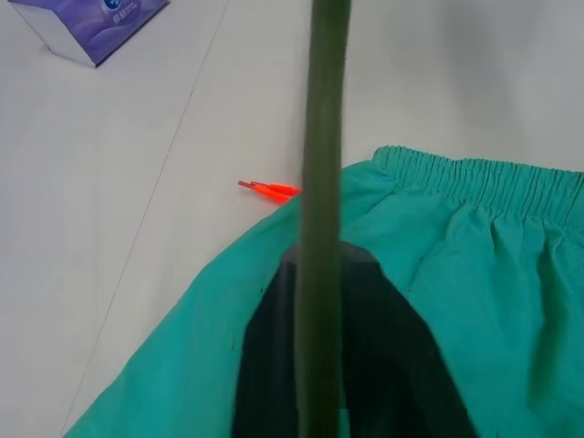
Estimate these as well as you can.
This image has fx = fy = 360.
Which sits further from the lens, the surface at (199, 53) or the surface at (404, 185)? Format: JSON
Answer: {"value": "surface at (199, 53)"}
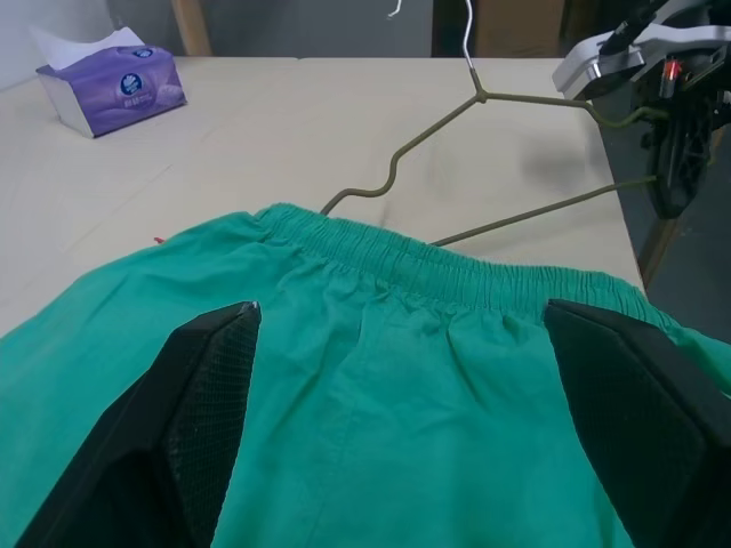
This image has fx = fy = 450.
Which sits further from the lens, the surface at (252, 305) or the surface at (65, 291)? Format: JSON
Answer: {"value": "surface at (65, 291)"}
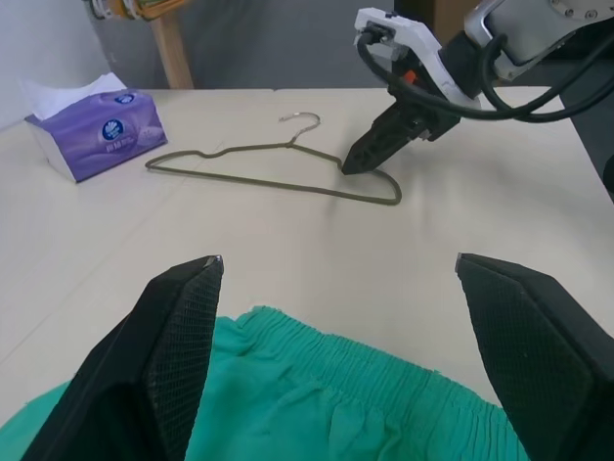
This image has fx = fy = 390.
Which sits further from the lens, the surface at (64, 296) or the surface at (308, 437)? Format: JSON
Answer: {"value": "surface at (64, 296)"}
